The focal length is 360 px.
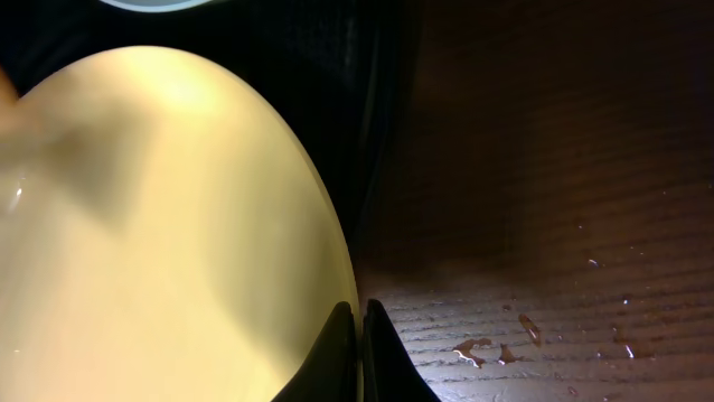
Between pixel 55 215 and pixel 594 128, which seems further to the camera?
pixel 55 215

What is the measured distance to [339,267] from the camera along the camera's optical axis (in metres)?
0.10

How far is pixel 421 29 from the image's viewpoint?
0.424 feet

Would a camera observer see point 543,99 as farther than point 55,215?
No

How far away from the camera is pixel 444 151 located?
0.13 m

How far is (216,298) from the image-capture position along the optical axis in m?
0.12

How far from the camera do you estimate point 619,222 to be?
0.383ft

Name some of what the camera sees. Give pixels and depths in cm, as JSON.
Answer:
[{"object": "yellow plate", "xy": [167, 224], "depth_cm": 12.4}]

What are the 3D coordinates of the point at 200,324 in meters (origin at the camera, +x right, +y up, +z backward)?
(-0.051, -0.041, -0.118)

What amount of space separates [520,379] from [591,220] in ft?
0.19

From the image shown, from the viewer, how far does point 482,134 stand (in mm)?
125

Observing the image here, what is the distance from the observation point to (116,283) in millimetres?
131

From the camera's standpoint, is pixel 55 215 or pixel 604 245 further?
pixel 55 215

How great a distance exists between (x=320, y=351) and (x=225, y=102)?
3.26 inches

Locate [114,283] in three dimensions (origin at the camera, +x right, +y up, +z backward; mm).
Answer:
(-89, -30, -131)

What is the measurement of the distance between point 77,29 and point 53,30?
0.01 metres

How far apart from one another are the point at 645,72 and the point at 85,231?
20.3 cm

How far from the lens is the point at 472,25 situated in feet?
0.41
